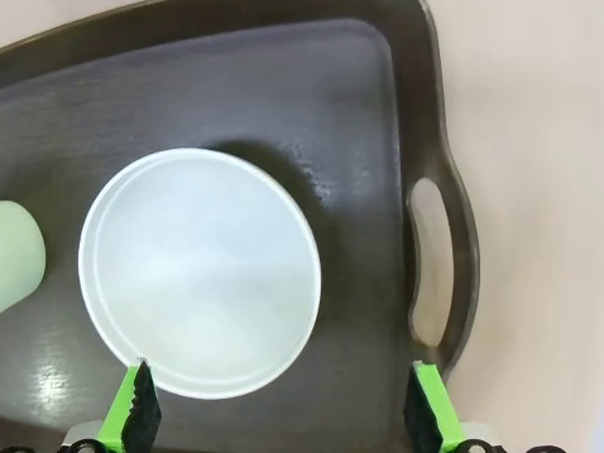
depth from camera for pixel column 164, row 266
Use mm. Number only. Answer: 238
depth of pixel column 517, row 81
Use mm. Number only. Answer: 214
What's the distance to pixel column 153, row 292 from the camera position in mm? Number only. Answer: 233
What depth would a depth sensor at the camera report for pixel column 77, row 66 in mm? Number only. Answer: 239
Compare the depth of pixel column 525, row 32 and pixel column 483, row 374; which is closer to the camera? Answer: pixel column 525, row 32
Pixel column 159, row 350 — depth in mm? Number only. Answer: 218
